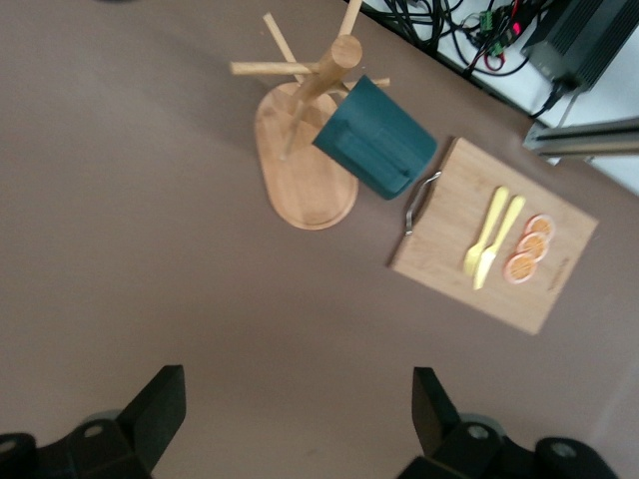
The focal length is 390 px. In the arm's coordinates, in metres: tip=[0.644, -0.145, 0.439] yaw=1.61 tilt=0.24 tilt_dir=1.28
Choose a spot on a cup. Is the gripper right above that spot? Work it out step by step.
Cup: at (376, 140)
Spot straight below the gripper: (249, 238)
Offset right in the picture: about 0.104 m
Offset up in the picture: about 0.121 m
Picture right, in the arm's axes = (cos(yaw), sin(yaw)) = (cos(1.61), sin(1.61)) = (-0.039, 0.999)
Picture up, in the arm's axes = (-sin(yaw), cos(yaw)) = (-0.999, -0.039)
Move = offset right * picture right + offset up * picture up = 0.104 * (-0.039, 0.999) + 0.121 * (-0.999, -0.039) = (-0.125, 0.099) m
Target = tip + move = (0.644, -0.145) + (-0.125, 0.099) = (0.519, -0.046) m
Distance to move = sqrt((-0.125)^2 + 0.099^2) = 0.159 m
Lined up (within 0.02 m)? 0.159 >= 0.02, so no
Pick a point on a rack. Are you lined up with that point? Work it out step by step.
Rack: at (300, 184)
Spot straight below the gripper: (249, 238)
Offset right in the picture: about 0.078 m
Offset up in the picture: about 0.082 m
Picture right, in the arm's axes = (cos(yaw), sin(yaw)) = (cos(1.61), sin(1.61)) = (-0.039, 0.999)
Picture up, in the arm's axes = (-sin(yaw), cos(yaw)) = (-0.999, -0.039)
Move = offset right * picture right + offset up * picture up = 0.078 * (-0.039, 0.999) + 0.082 * (-0.999, -0.039) = (-0.085, 0.075) m
Target = tip + move = (0.644, -0.145) + (-0.085, 0.075) = (0.559, -0.070) m
Distance to move = sqrt((-0.085)^2 + 0.075^2) = 0.113 m
Lined up (within 0.02 m)? 0.113 >= 0.02, so no
